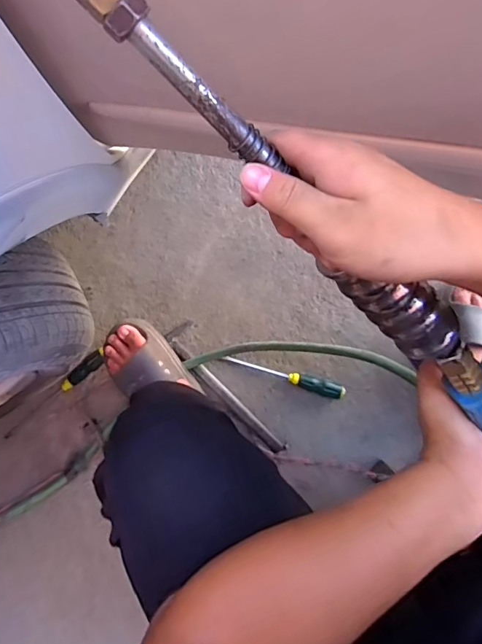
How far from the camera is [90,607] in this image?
3.027ft

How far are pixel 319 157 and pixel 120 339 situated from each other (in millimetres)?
656

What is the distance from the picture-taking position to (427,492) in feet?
1.241

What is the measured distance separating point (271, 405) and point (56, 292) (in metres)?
0.508

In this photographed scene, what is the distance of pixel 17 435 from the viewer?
927 mm

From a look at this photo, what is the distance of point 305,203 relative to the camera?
23.2 centimetres

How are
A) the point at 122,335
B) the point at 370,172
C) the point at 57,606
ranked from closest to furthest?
the point at 370,172
the point at 122,335
the point at 57,606

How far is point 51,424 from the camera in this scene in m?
0.906

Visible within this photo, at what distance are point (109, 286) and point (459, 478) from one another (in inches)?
28.11

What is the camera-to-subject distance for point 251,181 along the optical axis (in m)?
0.241

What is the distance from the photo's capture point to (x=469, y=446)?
1.274 feet

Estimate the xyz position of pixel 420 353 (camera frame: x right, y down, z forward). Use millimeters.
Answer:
(124, 16, 338)

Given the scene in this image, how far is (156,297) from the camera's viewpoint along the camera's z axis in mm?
919

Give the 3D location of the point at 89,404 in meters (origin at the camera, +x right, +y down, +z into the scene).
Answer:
(-0.299, 0.147, 0.914)

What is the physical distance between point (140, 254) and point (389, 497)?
2.258 feet

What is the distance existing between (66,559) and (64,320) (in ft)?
1.844

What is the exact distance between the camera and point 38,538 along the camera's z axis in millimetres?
902

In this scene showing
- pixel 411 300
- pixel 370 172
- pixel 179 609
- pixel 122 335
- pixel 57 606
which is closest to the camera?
pixel 370 172

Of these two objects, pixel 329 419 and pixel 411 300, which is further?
pixel 329 419

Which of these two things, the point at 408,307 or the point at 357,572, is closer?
the point at 408,307

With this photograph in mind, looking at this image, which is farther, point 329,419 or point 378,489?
point 329,419

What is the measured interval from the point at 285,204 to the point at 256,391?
0.717 metres

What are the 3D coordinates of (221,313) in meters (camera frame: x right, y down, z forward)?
(-0.043, -0.030, 0.937)
